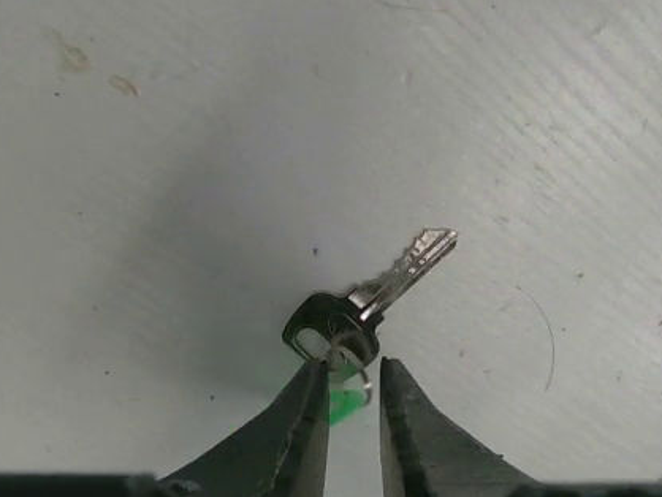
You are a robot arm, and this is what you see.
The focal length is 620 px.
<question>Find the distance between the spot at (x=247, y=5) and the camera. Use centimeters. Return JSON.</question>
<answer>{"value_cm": 14.2}</answer>
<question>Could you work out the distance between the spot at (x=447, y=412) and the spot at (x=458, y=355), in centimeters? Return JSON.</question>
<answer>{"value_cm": 1.9}</answer>
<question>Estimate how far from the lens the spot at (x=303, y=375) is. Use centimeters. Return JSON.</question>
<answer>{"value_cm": 12.6}</answer>
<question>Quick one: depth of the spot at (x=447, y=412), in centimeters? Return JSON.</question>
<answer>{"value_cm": 17.4}</answer>
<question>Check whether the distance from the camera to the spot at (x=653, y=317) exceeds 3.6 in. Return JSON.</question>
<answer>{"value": true}</answer>
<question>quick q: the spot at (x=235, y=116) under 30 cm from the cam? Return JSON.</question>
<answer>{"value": true}</answer>
